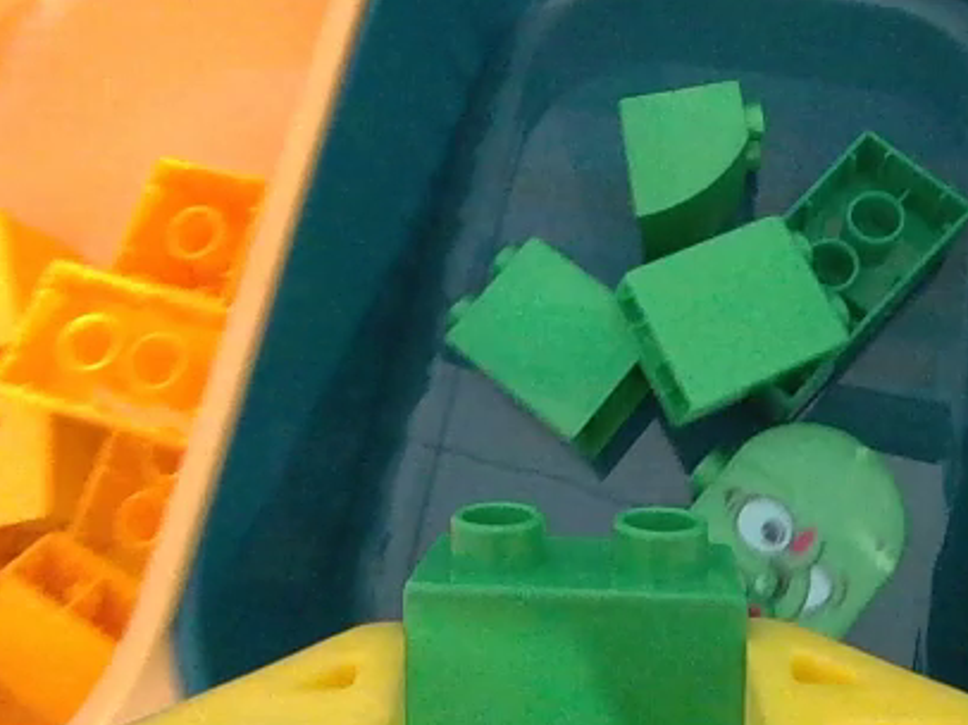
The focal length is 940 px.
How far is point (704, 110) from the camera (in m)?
0.220
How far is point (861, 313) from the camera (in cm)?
21.5
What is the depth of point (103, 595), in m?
0.203
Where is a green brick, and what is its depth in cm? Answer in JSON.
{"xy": [571, 704], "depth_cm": 8.1}
